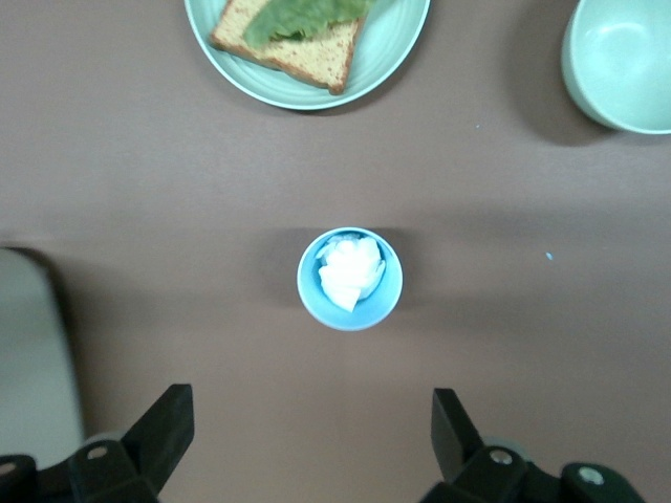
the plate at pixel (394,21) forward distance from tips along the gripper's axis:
7.6 inches
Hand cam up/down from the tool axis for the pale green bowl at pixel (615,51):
up
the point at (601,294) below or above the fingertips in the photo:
above
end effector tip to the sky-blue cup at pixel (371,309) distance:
6.8 inches
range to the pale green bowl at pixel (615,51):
12.9 inches
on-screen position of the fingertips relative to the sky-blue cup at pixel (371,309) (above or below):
below
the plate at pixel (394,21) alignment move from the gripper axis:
right: 2.2 inches and up: 9.5 inches
